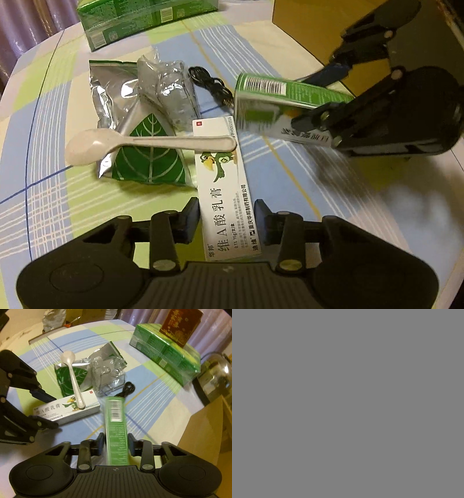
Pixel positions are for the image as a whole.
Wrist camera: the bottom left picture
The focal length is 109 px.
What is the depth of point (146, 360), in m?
0.332
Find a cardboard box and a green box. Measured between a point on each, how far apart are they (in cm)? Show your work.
Cardboard box: at (205, 431), depth ≈ 15.2 cm
Green box: at (116, 425), depth ≈ 13.6 cm
Difference in the image plane ≈ 17.4 cm
Depth difference = 15.2 - 13.6 = 1.6 cm
Total distance = sqrt(difference in the image plane^2 + depth difference^2) = sqrt(17.4^2 + 1.6^2) = 17.5 cm
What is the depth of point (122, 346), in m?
0.337
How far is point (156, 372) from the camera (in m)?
0.316
